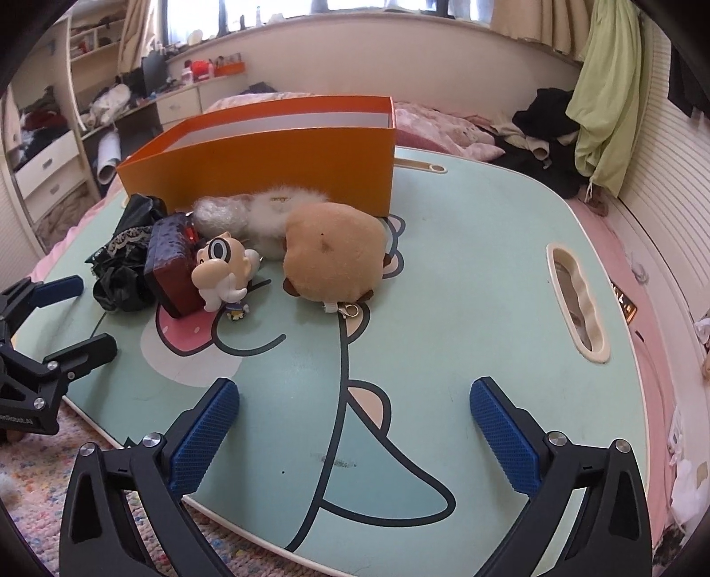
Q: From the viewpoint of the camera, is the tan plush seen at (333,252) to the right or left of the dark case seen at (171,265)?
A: Right.
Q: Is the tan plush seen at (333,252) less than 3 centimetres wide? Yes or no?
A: No.
